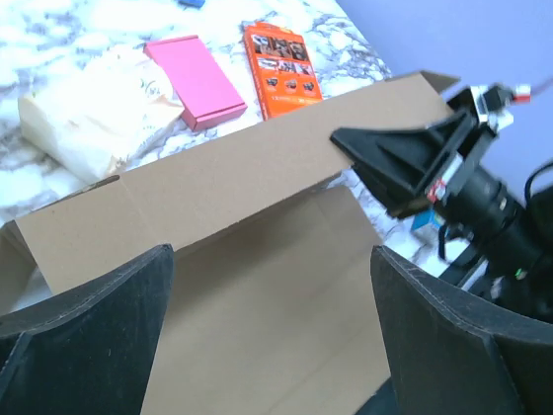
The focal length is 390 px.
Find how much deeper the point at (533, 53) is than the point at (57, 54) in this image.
about 12.7 cm

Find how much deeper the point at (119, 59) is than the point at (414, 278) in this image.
about 31.5 cm

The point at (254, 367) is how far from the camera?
about 40.5 cm

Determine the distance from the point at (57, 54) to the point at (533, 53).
about 68.2 cm

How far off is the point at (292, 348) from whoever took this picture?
about 43.0 cm

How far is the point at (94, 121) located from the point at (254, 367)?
about 29.5 cm

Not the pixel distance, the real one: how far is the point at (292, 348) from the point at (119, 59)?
about 36.8 cm

